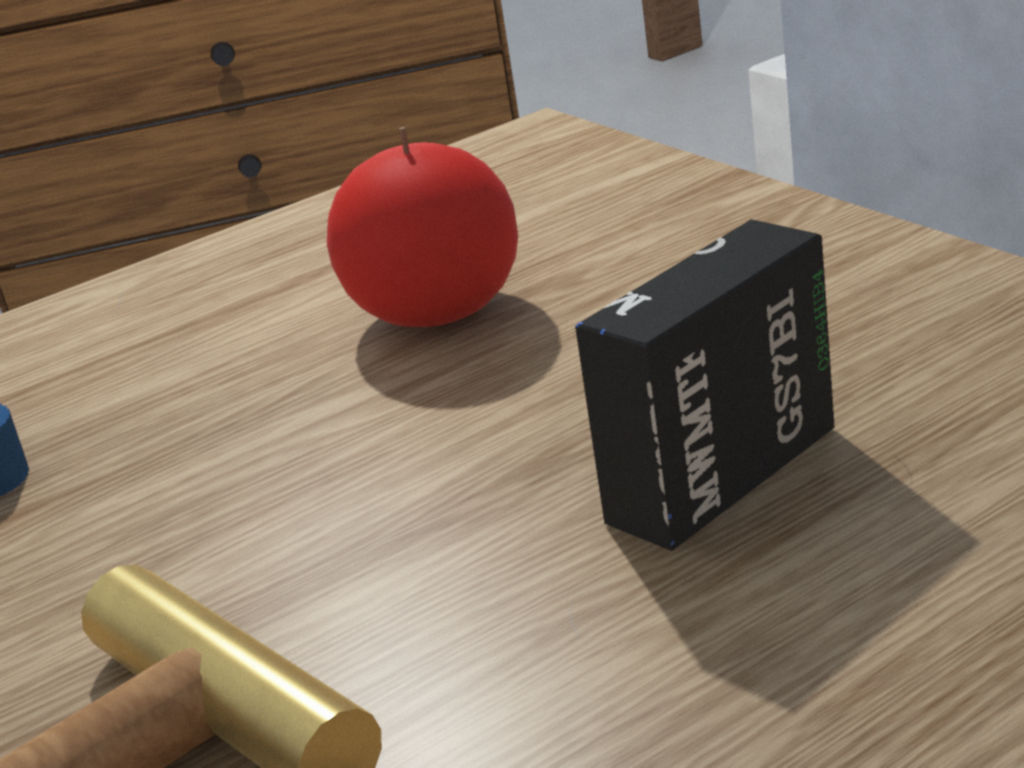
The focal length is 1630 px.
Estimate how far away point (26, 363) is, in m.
0.688
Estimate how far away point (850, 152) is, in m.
0.967
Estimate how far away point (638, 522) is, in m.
0.500
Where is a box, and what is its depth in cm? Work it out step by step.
Position in the image: (707, 380)
Endpoints: (694, 253), (731, 505)
Size in the image = √((731 − 694)² + (505 − 253)²) = 255 px
Physical size ≈ 8.0 cm
Distance = focal length × physical size / size in the image = 1630 × 8.0 / 255 = 51.1 cm
